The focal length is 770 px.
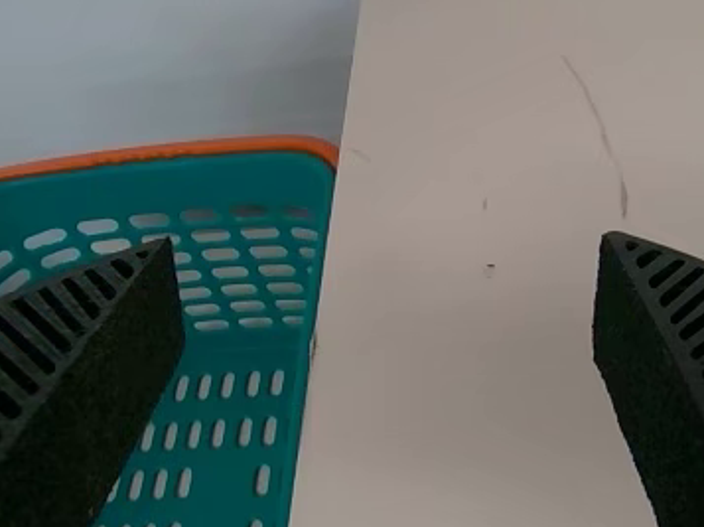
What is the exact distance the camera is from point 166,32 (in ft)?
1.870

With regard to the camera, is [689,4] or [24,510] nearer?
[24,510]

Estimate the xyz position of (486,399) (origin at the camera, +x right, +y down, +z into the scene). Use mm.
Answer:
(49, 49, 278)

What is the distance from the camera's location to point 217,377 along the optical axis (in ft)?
1.915

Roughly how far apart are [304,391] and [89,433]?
7.88 inches

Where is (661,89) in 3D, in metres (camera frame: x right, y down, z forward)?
(0.144, -0.081, 0.342)

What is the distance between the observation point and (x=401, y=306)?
30.9cm

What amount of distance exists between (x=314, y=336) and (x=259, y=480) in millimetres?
252

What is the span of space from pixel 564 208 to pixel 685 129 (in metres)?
0.069

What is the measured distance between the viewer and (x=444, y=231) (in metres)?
0.326

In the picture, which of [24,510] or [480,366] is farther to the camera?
[480,366]

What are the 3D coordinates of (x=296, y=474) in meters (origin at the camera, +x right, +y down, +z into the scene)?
(-0.019, 0.075, 0.278)

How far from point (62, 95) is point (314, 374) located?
0.432 meters

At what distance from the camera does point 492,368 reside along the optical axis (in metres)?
0.284

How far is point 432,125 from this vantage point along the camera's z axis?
0.363m

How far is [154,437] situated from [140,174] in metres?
0.201

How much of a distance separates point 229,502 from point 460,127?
308 mm

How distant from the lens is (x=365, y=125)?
373 mm

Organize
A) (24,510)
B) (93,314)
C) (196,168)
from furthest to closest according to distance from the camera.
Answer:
(196,168)
(93,314)
(24,510)

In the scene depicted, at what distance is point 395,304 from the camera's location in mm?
311

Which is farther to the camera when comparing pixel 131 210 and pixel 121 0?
pixel 121 0

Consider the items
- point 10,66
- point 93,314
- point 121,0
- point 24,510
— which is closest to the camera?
point 24,510

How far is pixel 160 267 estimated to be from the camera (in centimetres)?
12.3
